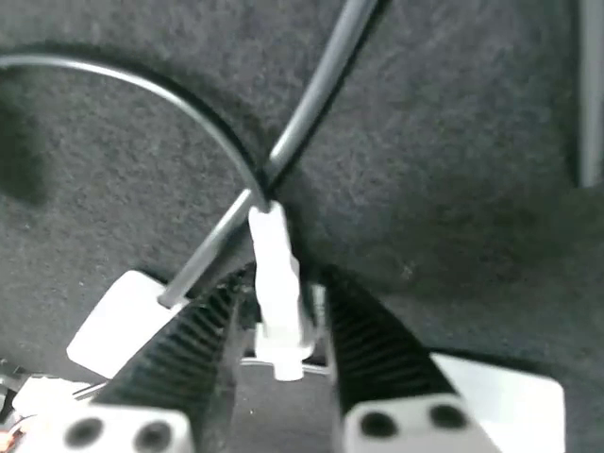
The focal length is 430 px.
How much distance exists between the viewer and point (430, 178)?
0.303 feet

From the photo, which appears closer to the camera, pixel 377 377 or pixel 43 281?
pixel 377 377

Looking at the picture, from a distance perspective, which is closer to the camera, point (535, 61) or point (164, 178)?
point (535, 61)

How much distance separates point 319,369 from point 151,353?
0.08m

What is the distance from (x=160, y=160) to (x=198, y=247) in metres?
0.03

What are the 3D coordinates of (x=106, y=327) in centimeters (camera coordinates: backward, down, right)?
(-14.2, 3.5, -6.3)

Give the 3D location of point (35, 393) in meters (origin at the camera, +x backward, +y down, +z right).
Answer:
(-0.244, 0.098, -0.149)

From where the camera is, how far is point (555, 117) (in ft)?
0.26

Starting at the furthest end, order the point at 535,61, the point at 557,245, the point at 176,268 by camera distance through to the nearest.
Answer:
the point at 176,268, the point at 557,245, the point at 535,61

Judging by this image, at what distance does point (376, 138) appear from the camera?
0.09 metres

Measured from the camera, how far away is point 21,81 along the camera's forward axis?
101mm

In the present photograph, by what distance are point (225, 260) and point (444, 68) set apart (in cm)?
8.1

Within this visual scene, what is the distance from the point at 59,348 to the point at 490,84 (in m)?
0.21

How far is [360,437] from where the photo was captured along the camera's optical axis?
0.07 meters

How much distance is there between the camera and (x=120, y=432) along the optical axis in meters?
0.07

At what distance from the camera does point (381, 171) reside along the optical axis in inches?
3.70

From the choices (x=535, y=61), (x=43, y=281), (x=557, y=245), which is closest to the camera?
(x=535, y=61)

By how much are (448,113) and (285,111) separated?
3.2cm

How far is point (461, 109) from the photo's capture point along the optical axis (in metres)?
0.08

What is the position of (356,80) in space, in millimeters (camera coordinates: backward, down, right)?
(-82, -27, 11)

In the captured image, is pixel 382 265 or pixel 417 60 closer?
pixel 417 60

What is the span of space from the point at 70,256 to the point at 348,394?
0.11m

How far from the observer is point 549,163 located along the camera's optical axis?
84 millimetres
